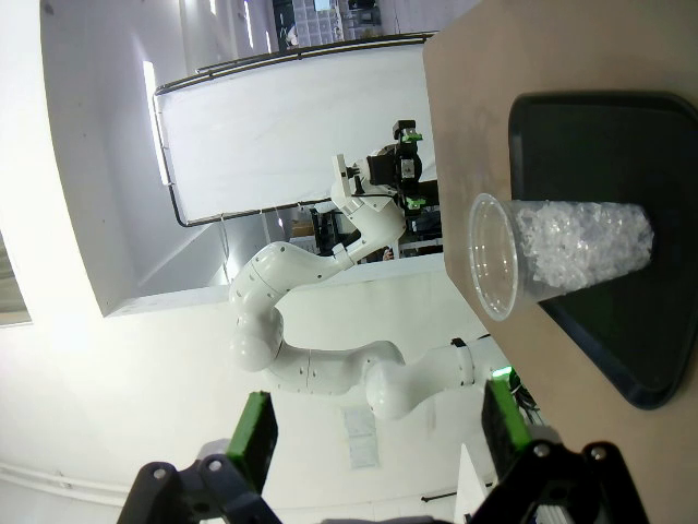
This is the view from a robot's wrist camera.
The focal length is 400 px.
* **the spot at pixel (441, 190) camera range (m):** 0.9
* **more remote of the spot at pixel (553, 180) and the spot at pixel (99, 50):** spot at pixel (99, 50)
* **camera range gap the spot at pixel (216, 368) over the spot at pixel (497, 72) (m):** 1.6
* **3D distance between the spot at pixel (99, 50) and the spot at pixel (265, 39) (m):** 4.7
